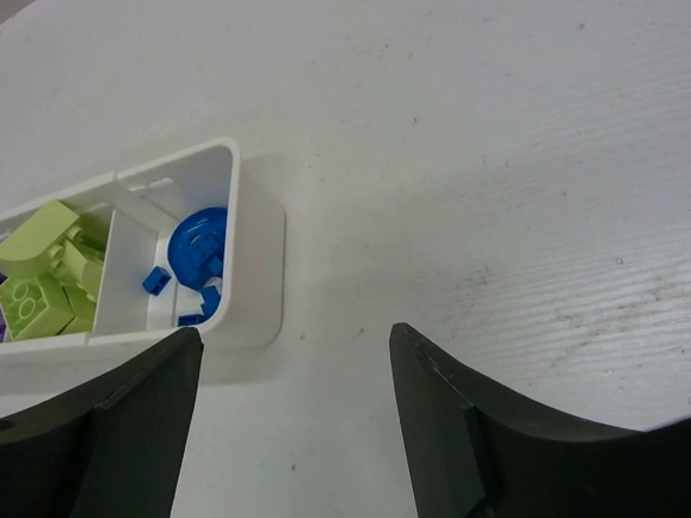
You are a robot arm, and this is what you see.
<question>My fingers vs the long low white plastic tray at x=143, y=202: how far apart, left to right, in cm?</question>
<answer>left 9.4 centimeters</answer>
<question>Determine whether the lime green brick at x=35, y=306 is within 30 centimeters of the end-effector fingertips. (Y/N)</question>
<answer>Y</answer>
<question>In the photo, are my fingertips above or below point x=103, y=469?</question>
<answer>above</answer>
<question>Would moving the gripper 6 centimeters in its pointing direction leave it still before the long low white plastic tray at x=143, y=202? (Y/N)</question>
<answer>Y</answer>
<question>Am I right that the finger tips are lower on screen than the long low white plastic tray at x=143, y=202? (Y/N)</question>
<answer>Y</answer>
